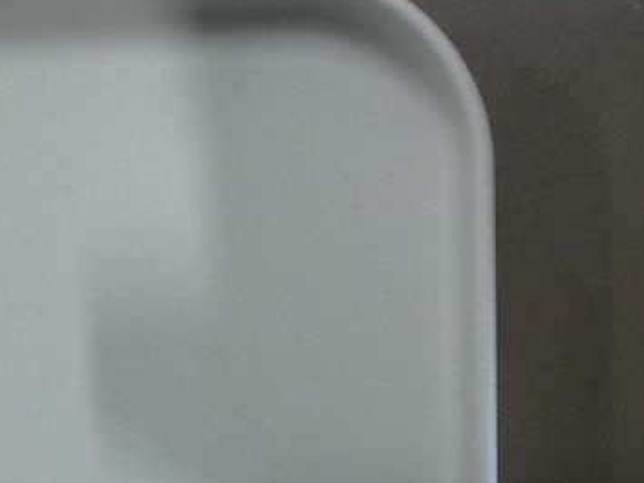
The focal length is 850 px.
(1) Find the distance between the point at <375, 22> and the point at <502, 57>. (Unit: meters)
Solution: about 0.023 m
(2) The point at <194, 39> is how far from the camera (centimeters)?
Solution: about 15.3 cm
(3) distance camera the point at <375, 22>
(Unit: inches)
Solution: about 5.8 in
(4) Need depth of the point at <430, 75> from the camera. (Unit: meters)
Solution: about 0.148 m
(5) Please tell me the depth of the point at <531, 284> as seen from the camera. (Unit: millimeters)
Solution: about 152 mm
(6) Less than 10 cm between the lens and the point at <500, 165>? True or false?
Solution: false
